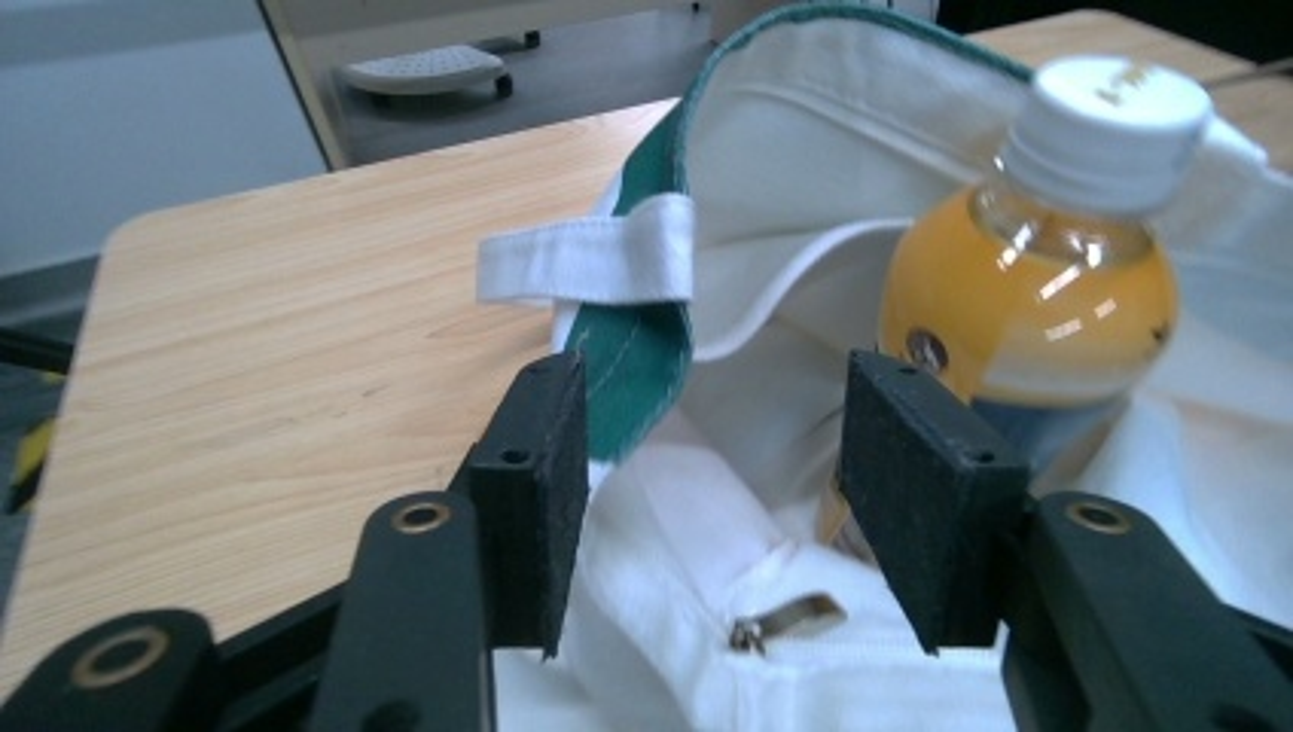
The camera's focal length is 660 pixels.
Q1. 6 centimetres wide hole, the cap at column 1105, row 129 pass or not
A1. yep

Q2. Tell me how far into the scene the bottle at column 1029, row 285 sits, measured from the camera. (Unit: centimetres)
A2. It's 13.1 centimetres away.

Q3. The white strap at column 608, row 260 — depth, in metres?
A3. Approximately 0.171 metres.

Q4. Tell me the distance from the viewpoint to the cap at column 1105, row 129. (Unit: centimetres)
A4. 11.3 centimetres or so.

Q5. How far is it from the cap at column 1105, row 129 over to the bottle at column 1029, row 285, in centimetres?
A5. Looks like 3.1 centimetres.

